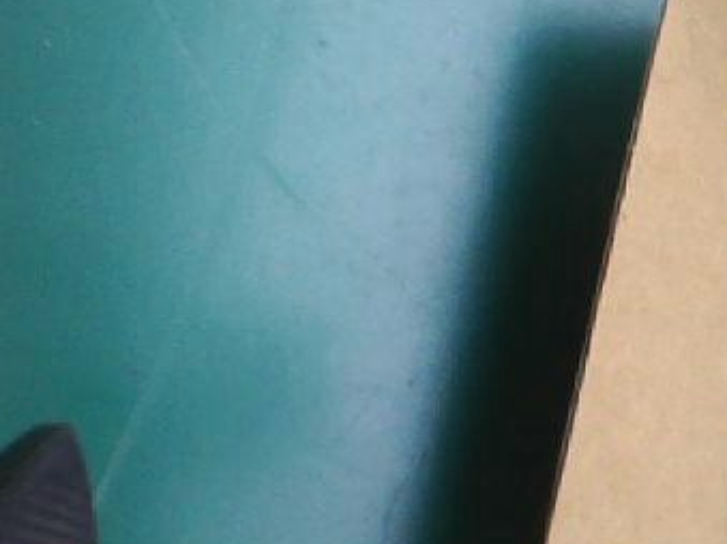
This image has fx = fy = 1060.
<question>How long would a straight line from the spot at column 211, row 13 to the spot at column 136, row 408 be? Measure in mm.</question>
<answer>112 mm</answer>
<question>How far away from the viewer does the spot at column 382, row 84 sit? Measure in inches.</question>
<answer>12.1 in</answer>
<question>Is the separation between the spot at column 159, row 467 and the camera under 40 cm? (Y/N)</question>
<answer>Y</answer>
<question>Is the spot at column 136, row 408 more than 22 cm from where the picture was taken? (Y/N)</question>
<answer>Y</answer>
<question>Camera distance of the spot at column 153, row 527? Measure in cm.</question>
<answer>28.7 cm</answer>
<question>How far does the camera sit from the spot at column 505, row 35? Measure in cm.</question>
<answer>31.7 cm</answer>
